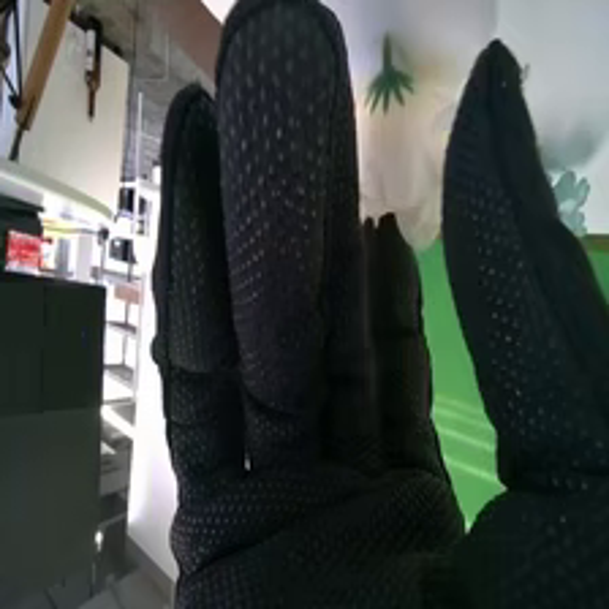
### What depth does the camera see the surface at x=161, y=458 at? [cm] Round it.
300 cm

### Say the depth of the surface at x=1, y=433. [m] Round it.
0.56 m

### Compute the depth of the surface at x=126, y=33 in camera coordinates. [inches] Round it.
68 in

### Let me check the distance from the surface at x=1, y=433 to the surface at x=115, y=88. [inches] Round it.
64 in

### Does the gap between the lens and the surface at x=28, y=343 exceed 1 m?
No

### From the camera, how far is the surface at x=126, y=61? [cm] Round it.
187 cm

